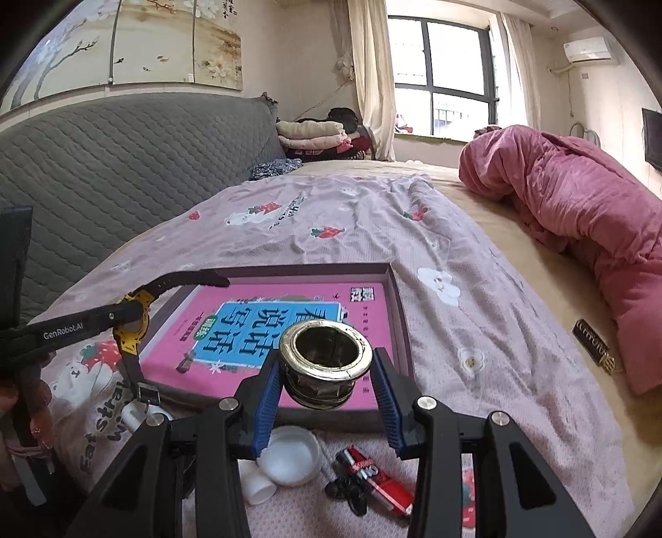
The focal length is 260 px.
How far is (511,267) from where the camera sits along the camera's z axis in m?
0.40

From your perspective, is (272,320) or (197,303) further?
(197,303)

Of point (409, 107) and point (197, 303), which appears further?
point (409, 107)

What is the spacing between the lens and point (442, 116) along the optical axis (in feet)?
8.41

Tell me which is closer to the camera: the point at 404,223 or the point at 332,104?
the point at 404,223

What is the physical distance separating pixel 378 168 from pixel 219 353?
136.5cm

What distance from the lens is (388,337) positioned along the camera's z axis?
26.1cm

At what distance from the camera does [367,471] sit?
5.68 inches

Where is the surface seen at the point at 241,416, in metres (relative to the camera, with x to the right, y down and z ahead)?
(-0.028, 0.040, 0.071)

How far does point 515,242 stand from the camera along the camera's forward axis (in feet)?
1.61

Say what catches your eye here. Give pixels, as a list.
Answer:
- metal ring (324, 359)

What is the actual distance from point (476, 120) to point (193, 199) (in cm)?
356.9

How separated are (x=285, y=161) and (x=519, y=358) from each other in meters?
1.70

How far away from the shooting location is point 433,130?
8.900 ft

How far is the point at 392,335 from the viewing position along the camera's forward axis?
0.26m

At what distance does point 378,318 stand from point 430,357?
8.0 centimetres

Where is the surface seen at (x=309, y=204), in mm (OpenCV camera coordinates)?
(-54, -238, 682)

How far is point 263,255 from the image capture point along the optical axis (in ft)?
1.55
